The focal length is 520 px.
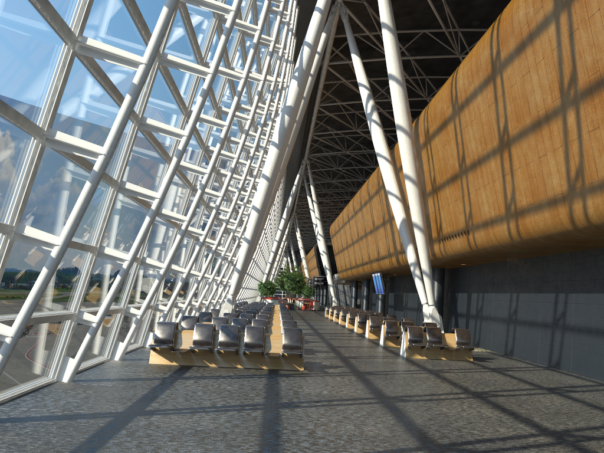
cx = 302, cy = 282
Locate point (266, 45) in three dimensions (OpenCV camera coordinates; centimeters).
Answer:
(-114, -768, 1684)

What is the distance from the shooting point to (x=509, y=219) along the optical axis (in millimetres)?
12597

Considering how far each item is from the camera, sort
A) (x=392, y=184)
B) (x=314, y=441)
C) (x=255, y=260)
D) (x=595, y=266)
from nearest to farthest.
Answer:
1. (x=314, y=441)
2. (x=595, y=266)
3. (x=392, y=184)
4. (x=255, y=260)

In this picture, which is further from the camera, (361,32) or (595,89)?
(361,32)

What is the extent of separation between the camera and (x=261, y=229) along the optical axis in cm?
2028

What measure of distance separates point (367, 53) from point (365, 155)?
25.9 metres

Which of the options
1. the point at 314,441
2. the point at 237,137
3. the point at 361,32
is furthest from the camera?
the point at 361,32

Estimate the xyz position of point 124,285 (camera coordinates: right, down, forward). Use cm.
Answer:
(-369, 5, 1078)

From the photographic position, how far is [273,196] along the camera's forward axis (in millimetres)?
20622

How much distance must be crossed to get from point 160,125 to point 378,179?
17643 mm

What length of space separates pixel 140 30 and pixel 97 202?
103 inches

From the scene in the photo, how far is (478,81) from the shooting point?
12.8 m

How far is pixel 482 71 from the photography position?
12474 millimetres

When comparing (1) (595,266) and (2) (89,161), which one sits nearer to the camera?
(2) (89,161)

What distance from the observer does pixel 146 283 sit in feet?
41.2

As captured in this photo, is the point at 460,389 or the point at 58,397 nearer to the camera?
the point at 58,397

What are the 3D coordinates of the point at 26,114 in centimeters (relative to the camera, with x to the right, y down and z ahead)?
(-290, -177, 547)

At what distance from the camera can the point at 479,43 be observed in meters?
12.6

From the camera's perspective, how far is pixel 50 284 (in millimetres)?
7300

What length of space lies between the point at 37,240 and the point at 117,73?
2.92 metres

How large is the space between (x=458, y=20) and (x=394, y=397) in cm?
2811

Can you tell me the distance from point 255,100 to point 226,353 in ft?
23.2

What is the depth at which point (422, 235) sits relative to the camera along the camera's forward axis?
728 inches
